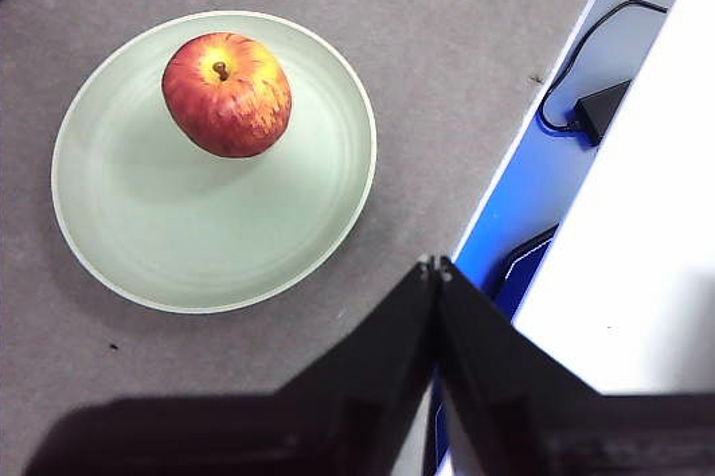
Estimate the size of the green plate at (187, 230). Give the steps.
Physical span ≈ 20.2 cm
Opposite edges: (64, 236), (362, 87)
Span in pixels = √((362 − 64)² + (236 − 87)²) = 333 px
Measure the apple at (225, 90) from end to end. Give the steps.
Physical span ≈ 7.6 cm
Opposite edges: (181, 46), (275, 140)
Span in pixels = √((275 − 181)² + (140 − 46)²) = 133 px
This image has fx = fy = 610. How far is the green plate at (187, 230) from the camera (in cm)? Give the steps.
Distance from the camera = focal length × physical span / span in pixels = 610 × 20.2 / 333 = 37.0 cm
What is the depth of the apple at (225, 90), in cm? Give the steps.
Distance from the camera = focal length × physical span / span in pixels = 610 × 7.6 / 133 = 34.9 cm
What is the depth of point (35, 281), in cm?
38.6
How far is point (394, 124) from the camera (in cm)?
42.4
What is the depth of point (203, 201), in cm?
39.6
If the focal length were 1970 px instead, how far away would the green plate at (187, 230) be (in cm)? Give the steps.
Distance from the camera = focal length × physical span / span in pixels = 1970 × 20.2 / 333 = 119.5 cm
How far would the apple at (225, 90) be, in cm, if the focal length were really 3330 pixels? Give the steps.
Distance from the camera = focal length × physical span / span in pixels = 3330 × 7.6 / 133 = 190.3 cm
